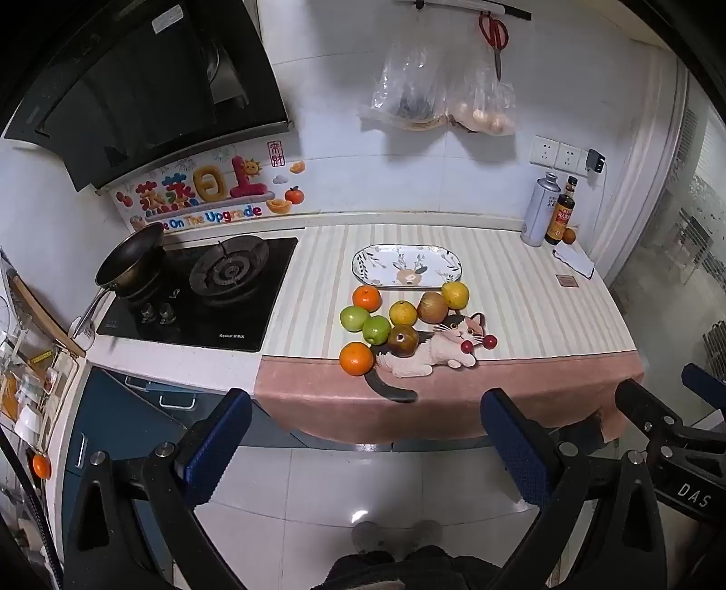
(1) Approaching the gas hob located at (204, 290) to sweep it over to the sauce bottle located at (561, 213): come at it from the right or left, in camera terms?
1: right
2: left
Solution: 2
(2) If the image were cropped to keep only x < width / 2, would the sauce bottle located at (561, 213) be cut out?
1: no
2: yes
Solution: 2
